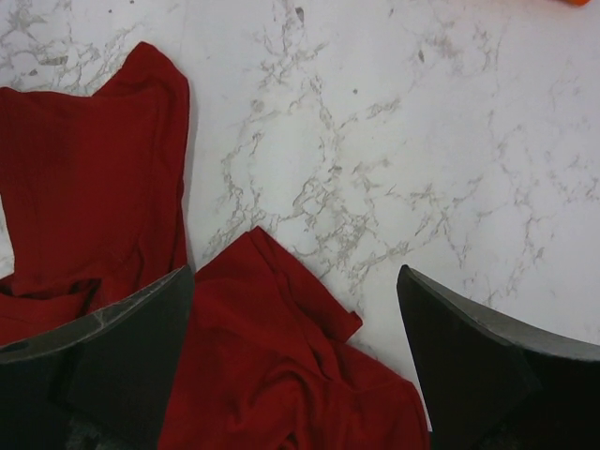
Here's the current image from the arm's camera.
Q: How far must I translate sideways so my jaws align with the red cloth near (x=269, y=377) (cm)?
A: left 2.2
Q: Robot, how far are your fingertips from the fabric near (x=92, y=164) (cm)? Number only.
A: 26.4
Q: Forward distance along the gripper's pointing direction, fingertips to the red cloth near (x=269, y=377) (cm)? Number only.
A: 2.3
